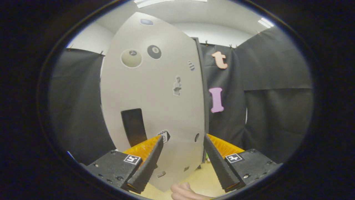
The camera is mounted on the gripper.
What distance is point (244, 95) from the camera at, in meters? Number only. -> 0.916
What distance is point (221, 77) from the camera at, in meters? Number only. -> 0.911
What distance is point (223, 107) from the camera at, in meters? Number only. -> 0.949
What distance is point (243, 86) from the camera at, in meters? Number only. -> 0.912
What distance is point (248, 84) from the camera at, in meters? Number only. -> 0.804
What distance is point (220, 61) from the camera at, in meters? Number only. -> 0.892
